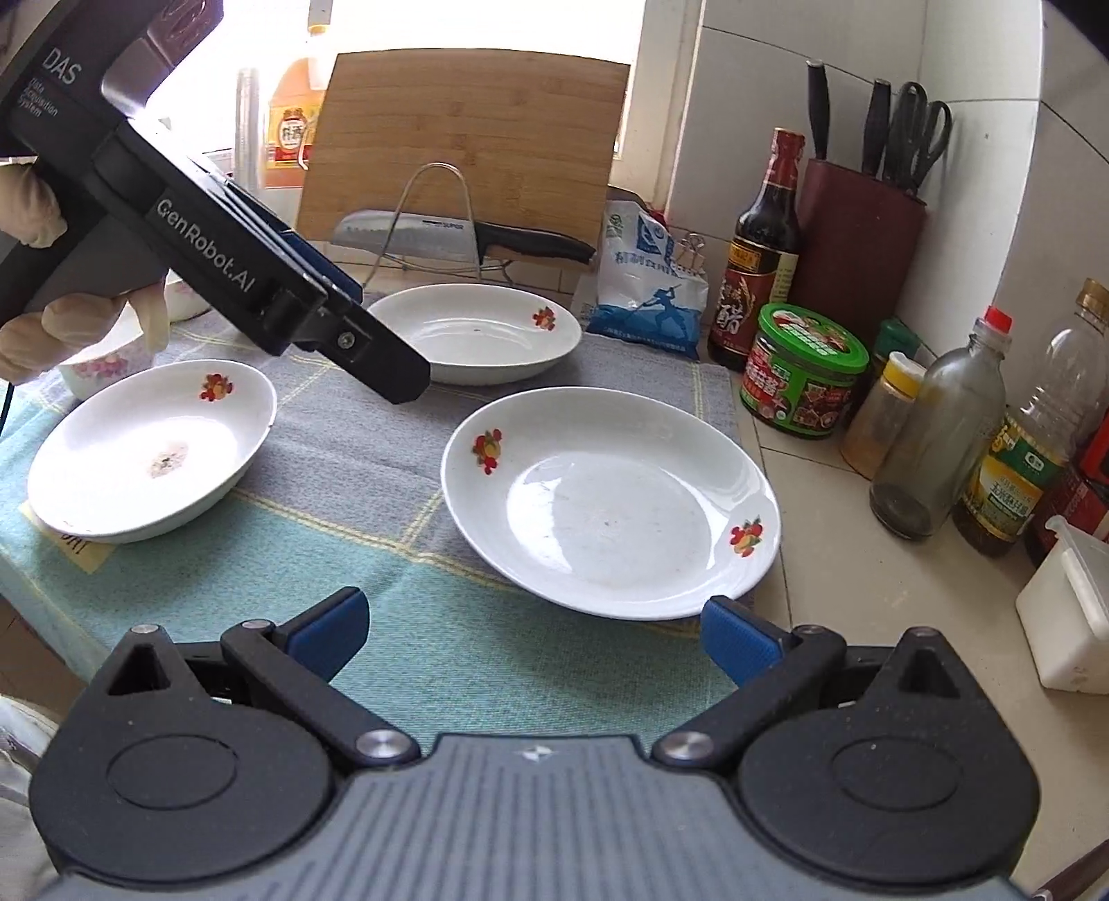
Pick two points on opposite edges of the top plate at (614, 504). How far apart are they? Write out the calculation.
Physical span ≈ 17.5 cm
Opposite edges: (445, 451), (774, 555)
Span in the image = √((774 − 445)² + (555 − 451)²) = 345 px
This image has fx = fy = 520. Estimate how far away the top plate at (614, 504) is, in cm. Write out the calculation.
Depth = focal length × physical span ÷ span in the image = 520 × 17.5 ÷ 345 = 26.4 cm
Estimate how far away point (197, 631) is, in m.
0.19
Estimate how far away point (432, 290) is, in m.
0.46
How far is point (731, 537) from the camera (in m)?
0.26
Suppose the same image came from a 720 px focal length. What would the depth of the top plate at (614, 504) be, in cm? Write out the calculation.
Depth = focal length × physical span ÷ span in the image = 720 × 17.5 ÷ 345 = 36.5 cm
